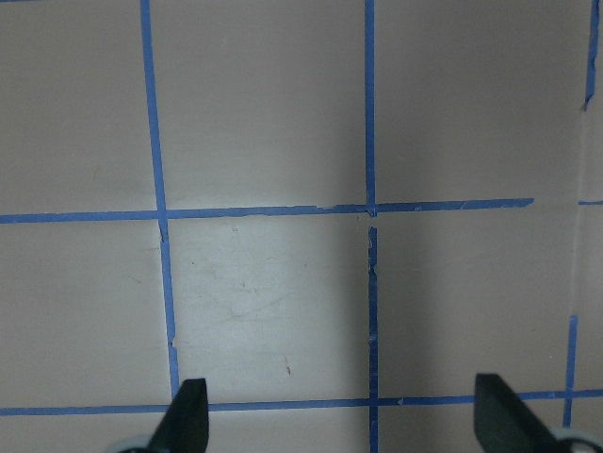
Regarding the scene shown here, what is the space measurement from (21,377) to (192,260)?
0.26m

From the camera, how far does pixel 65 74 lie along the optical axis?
476 millimetres

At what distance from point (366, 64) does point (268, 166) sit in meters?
0.15

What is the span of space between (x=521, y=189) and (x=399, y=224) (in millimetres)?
143

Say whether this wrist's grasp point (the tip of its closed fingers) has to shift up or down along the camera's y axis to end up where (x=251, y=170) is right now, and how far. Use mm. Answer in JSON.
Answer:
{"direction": "up", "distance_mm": 123}

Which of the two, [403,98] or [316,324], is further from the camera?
[316,324]

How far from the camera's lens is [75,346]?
0.52 m

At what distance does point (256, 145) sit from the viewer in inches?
19.26

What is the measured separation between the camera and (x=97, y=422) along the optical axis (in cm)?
53.5

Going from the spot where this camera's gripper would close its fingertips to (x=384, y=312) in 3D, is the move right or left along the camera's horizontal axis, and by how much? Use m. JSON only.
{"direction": "right", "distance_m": 0.083}

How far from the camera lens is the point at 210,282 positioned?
51.1cm

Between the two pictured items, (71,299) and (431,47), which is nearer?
(431,47)

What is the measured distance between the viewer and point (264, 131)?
48.7cm

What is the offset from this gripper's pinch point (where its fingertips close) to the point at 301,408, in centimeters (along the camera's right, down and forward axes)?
(-1.6, 16.2, 37.4)

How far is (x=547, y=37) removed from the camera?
0.47 metres

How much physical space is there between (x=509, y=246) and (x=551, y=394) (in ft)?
0.64

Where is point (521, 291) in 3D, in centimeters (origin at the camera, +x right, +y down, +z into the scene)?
(25.6, 7.4, 51.5)

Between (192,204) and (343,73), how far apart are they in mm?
223

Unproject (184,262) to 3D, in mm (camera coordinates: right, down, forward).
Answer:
(-139, 40, 507)

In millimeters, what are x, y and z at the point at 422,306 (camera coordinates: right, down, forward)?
(140, 92, 517)

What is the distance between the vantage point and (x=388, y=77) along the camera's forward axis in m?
0.48

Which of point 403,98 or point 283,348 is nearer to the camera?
point 403,98

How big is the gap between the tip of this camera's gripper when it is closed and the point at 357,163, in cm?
36.0

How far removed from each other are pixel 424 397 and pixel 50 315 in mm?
459

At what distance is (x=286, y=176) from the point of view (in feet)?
1.62
